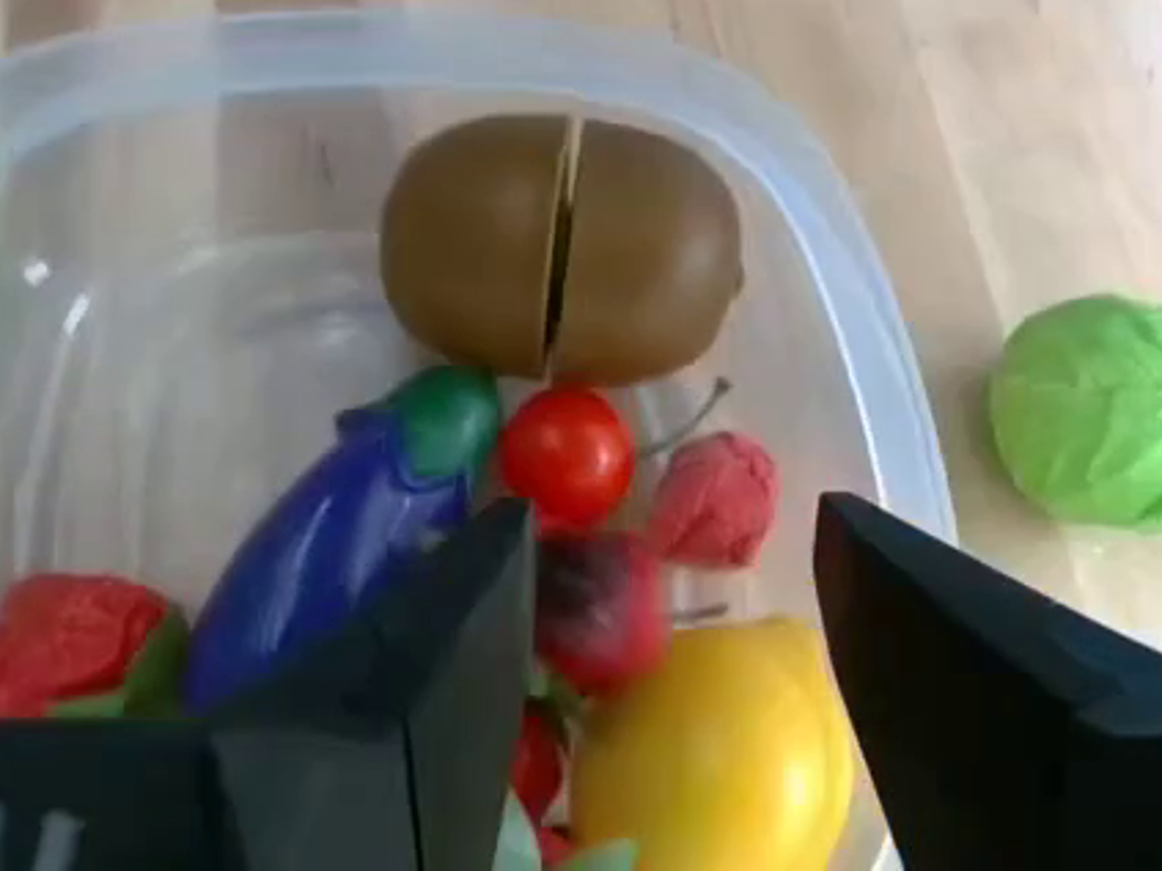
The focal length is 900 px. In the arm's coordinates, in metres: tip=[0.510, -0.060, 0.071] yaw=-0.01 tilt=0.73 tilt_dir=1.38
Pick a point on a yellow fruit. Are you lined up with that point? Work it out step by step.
Yellow fruit: pixel (721, 745)
Spot straight below the gripper: (633, 574)
Error right in the picture ≈ 0.011 m
Error up in the picture ≈ -0.025 m
Picture right, in the arm's axes = (cos(yaw), sin(yaw)) = (cos(-0.01), sin(-0.01)) = (1.000, -0.010)
Picture up, in the arm's axes = (-sin(yaw), cos(yaw)) = (0.010, 1.000)
Move = error right × picture right + error up × picture up = 0.011 × (1.000, -0.010) + (-0.025) × (0.010, 1.000) = (0.011, -0.025) m
Goal = tip + move = (0.510, -0.060) + (0.011, -0.025) = (0.521, -0.085) m
Distance to move = √(0.011² + (-0.025)²) = 0.027 m
Lined up (within 0.02 m)? 0.027 ≥ 0.02, so no
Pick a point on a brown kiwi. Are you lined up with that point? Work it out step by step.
Brown kiwi: pixel (561, 245)
Spot straight below the gripper: (633, 574)
Error right in the picture ≈ -0.014 m
Error up in the picture ≈ 0.054 m
Picture right, in the arm's axes = (cos(yaw), sin(yaw)) = (cos(-0.01), sin(-0.01)) = (1.000, -0.010)
Picture up, in the arm's axes = (-sin(yaw), cos(yaw)) = (0.010, 1.000)
Move = error right × picture right + error up × picture up = -0.014 × (1.000, -0.010) + 0.054 × (0.010, 1.000) = (-0.013, 0.054) m
Goal = tip + move = (0.510, -0.060) + (-0.013, 0.054) = (0.497, -0.006) m
Distance to move = √((-0.013)² + 0.054²) = 0.056 m
Lined up (within 0.02 m)? 0.056 ≥ 0.02, so no
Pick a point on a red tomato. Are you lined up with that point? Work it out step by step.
Red tomato: pixel (564, 449)
Spot straight below the gripper: (633, 574)
Error right in the picture ≈ -0.010 m
Error up in the picture ≈ 0.022 m
Picture right, in the arm's axes = (cos(yaw), sin(yaw)) = (cos(-0.01), sin(-0.01)) = (1.000, -0.010)
Picture up, in the arm's axes = (-sin(yaw), cos(yaw)) = (0.010, 1.000)
Move = error right × picture right + error up × picture up = -0.010 × (1.000, -0.010) + 0.022 × (0.010, 1.000) = (-0.010, 0.022) m
Goal = tip + move = (0.510, -0.060) + (-0.010, 0.022) = (0.500, -0.038) m
Distance to move = √((-0.010)² + 0.022²) = 0.024 m
Lined up (within 0.02 m)? 0.024 ≥ 0.02, so no
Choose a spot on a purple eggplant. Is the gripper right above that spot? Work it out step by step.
Purple eggplant: pixel (336, 564)
Spot straight below the gripper: (633, 574)
Error right in the picture ≈ -0.045 m
Error up in the picture ≈ 0.001 m
Picture right, in the arm's axes = (cos(yaw), sin(yaw)) = (cos(-0.01), sin(-0.01)) = (1.000, -0.010)
Picture up, in the arm's axes = (-sin(yaw), cos(yaw)) = (0.010, 1.000)
Move = error right × picture right + error up × picture up = -0.045 × (1.000, -0.010) + 0.001 × (0.010, 1.000) = (-0.045, 0.001) m
Goal = tip + move = (0.510, -0.060) + (-0.045, 0.001) = (0.465, -0.059) m
Distance to move = √((-0.045)² + 0.001²) = 0.045 m
Lined up (within 0.02 m)? 0.045 ≥ 0.02, so no
